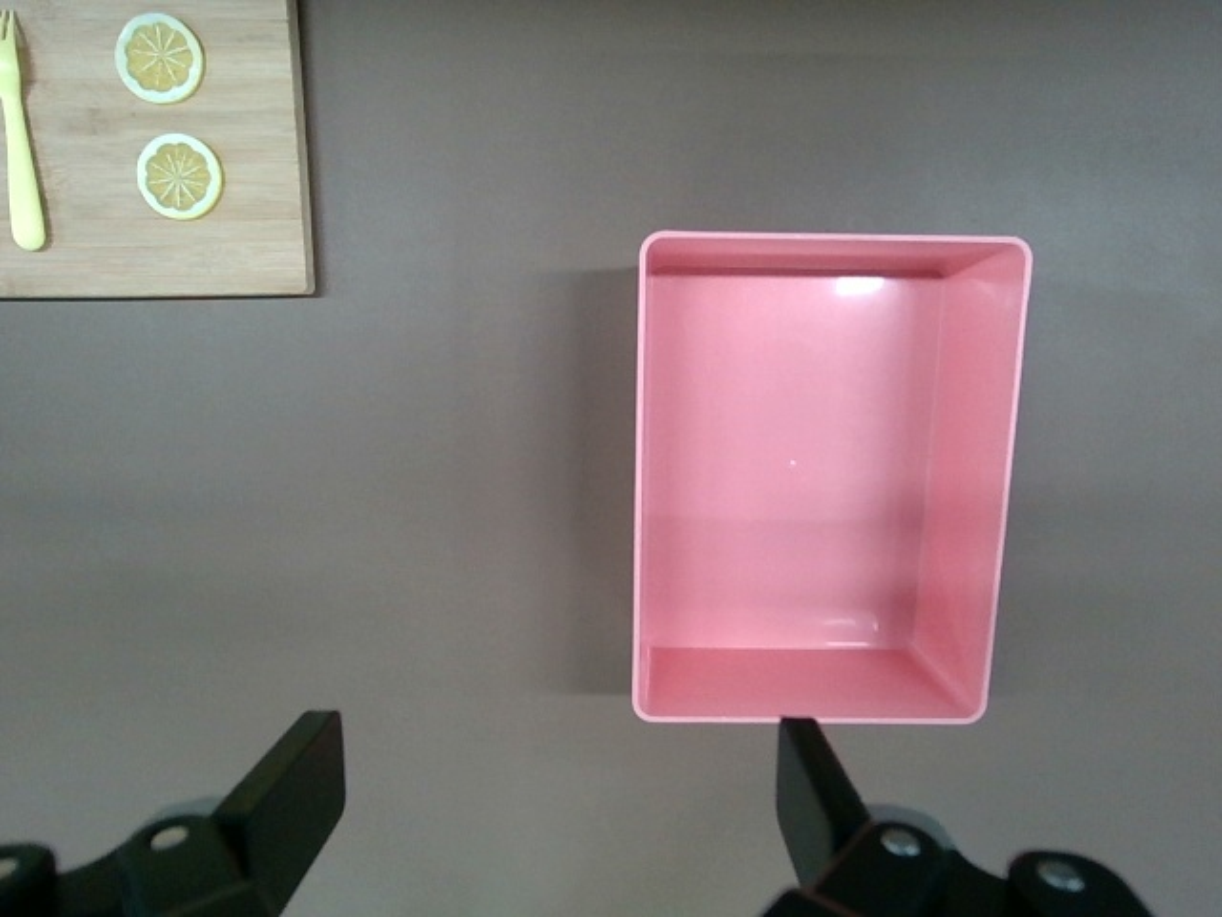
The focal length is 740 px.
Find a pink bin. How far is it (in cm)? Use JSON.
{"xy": [829, 377], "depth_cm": 56.3}
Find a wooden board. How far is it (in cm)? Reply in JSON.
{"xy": [111, 249], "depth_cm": 53.7}
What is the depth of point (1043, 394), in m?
0.565
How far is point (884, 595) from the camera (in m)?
0.591
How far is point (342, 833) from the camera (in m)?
0.624
